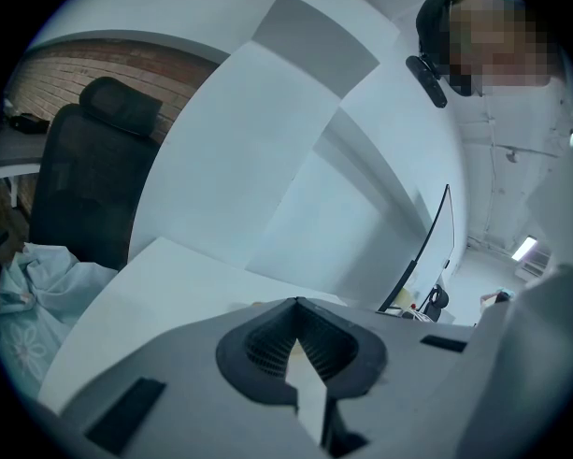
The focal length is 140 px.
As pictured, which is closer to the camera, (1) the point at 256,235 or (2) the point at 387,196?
(1) the point at 256,235

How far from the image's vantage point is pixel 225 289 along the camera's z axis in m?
0.34

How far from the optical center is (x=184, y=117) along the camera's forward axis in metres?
0.29

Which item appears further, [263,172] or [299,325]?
[263,172]

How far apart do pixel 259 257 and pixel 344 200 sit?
0.54m

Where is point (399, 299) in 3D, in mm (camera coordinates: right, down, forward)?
(652, 408, 628)

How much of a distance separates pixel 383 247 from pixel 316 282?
1.999 feet

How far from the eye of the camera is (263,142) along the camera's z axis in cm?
37.4

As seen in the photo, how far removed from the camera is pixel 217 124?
1.058 ft

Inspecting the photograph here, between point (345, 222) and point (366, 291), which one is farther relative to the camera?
point (366, 291)

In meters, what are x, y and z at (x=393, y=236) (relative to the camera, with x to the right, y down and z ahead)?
(0.846, 0.058, 0.956)

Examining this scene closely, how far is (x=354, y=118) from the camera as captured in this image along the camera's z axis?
0.45 metres

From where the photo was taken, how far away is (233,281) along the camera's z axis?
385 mm

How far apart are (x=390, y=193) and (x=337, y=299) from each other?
0.76m

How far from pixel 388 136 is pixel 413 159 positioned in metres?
0.28

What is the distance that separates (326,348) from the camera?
0.230 ft

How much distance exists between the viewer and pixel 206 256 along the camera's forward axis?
1.355 ft

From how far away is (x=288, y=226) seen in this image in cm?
66.9

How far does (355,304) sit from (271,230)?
102.1 centimetres

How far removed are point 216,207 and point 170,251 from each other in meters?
0.18

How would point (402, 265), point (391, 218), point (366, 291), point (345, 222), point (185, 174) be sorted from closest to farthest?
point (185, 174)
point (345, 222)
point (391, 218)
point (366, 291)
point (402, 265)

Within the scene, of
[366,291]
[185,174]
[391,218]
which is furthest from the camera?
[366,291]
